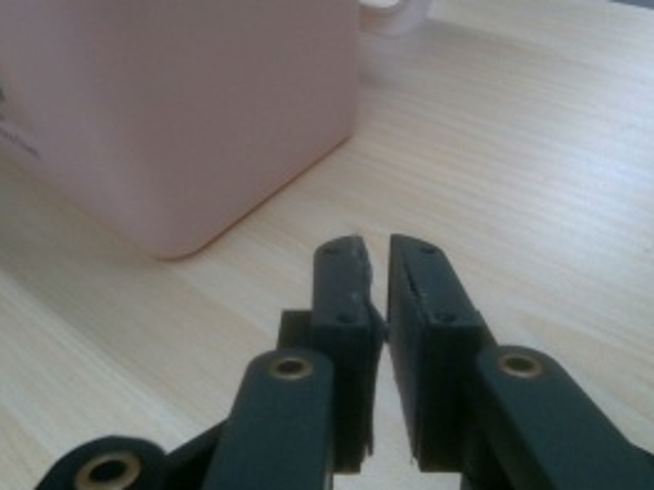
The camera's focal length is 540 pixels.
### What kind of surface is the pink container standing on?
A light wood-grain surface

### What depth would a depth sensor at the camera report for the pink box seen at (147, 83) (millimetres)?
182

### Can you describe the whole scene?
A black two-fingered gripper reaches in from the bottom over a pale wood-grain surface. A pink container with rounded corners stands at the upper left, and part of a whitish object shows behind it at the top edge.

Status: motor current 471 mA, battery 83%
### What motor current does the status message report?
471 mA

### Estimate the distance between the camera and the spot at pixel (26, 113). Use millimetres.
224

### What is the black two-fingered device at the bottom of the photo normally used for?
Gripping and picking things up

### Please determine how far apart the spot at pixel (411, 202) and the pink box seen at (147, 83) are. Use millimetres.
132

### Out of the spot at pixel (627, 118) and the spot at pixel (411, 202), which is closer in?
spot at pixel (411, 202)

